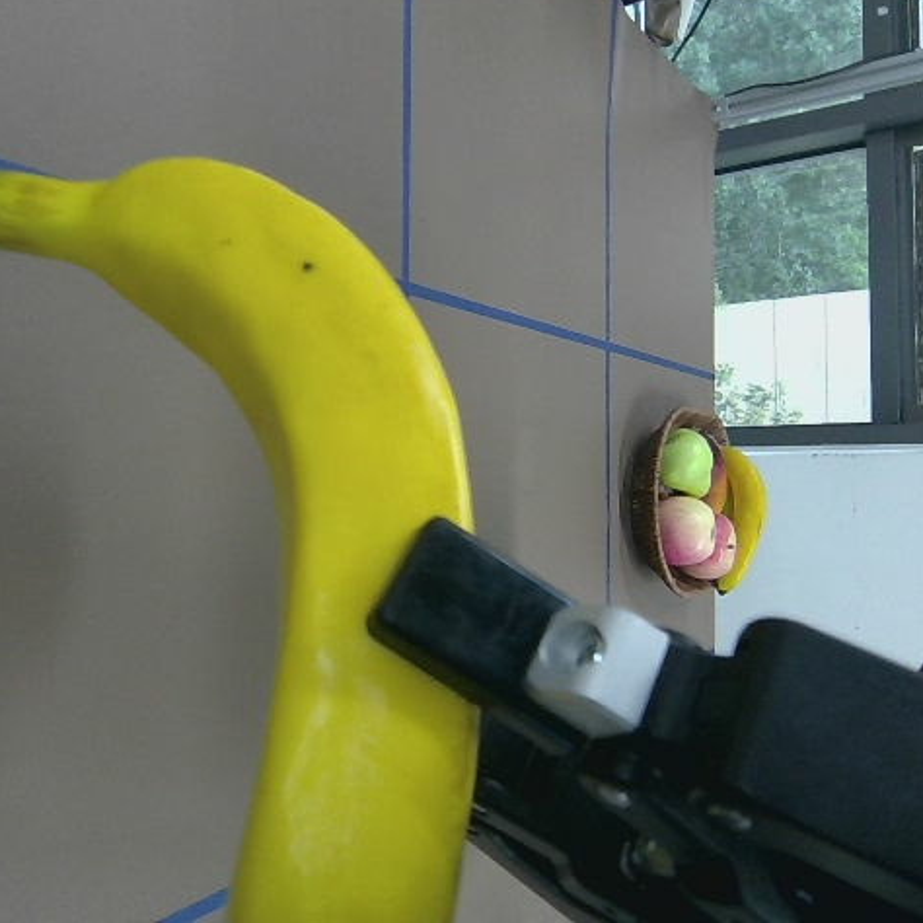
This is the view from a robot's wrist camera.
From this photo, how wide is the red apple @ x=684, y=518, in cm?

6.2 centimetres.

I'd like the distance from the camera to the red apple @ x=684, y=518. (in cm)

102.5 centimetres.

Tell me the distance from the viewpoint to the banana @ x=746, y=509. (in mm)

1150 millimetres.

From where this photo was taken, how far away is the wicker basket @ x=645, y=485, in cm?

103.7 centimetres.

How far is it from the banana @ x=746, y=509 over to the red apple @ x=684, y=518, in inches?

7.0 inches.

